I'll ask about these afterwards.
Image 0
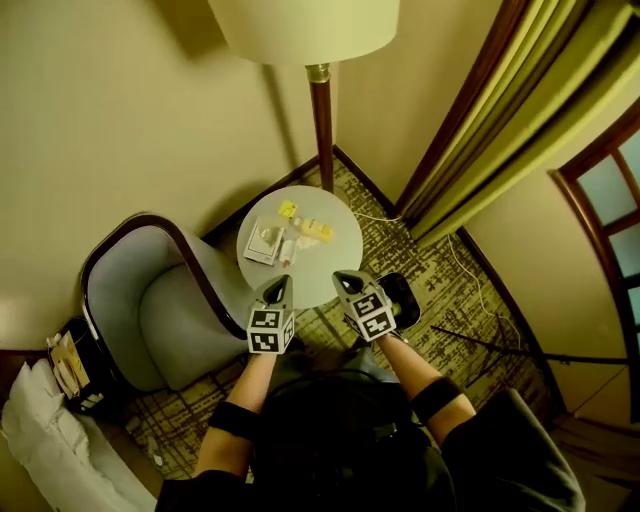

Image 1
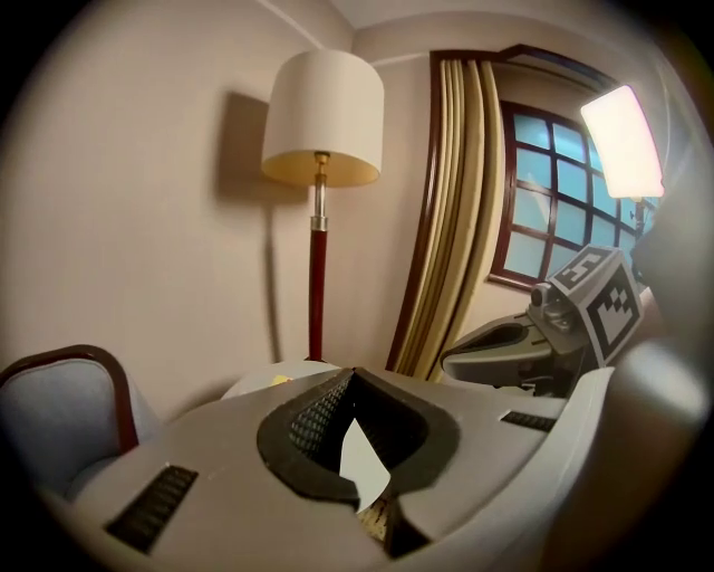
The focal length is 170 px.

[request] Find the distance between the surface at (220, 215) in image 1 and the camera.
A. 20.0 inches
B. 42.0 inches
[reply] A
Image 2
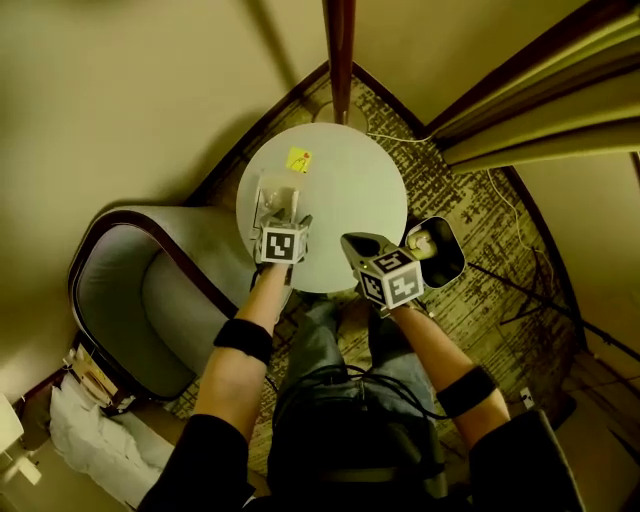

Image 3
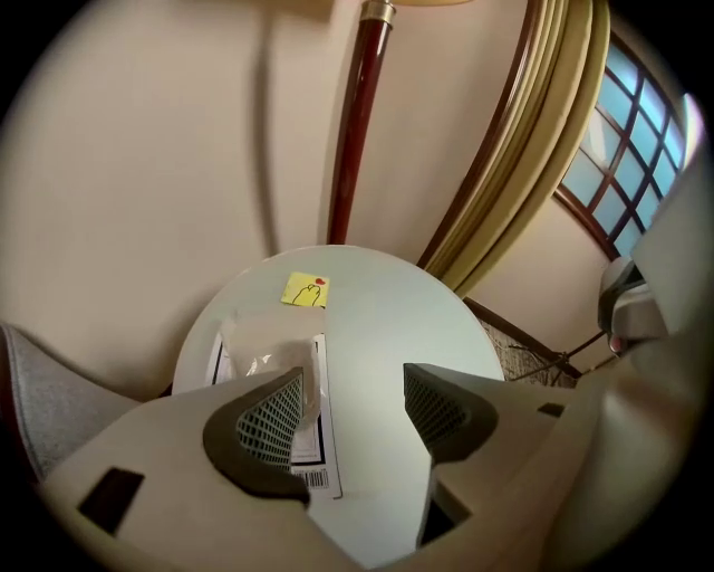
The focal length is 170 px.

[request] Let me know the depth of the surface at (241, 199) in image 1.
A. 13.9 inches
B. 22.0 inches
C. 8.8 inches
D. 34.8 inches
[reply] B
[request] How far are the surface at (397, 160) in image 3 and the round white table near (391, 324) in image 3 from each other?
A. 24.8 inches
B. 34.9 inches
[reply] A
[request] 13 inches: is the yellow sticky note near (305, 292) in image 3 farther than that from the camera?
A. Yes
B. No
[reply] B
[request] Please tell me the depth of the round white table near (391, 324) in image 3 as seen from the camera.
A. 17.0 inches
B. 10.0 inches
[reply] B
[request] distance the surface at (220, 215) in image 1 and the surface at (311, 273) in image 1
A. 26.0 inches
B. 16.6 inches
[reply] B
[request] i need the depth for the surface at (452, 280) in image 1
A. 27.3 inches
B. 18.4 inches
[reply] A
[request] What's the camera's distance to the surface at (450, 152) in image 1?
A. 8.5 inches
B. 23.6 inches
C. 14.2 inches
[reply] B
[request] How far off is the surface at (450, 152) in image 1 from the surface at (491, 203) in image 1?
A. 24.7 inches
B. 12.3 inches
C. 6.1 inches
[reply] B
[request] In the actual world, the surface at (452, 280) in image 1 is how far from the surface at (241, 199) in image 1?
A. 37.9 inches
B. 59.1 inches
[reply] A
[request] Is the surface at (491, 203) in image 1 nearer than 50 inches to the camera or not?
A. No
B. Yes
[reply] B
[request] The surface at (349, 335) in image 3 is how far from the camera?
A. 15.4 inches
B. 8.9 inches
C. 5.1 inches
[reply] B
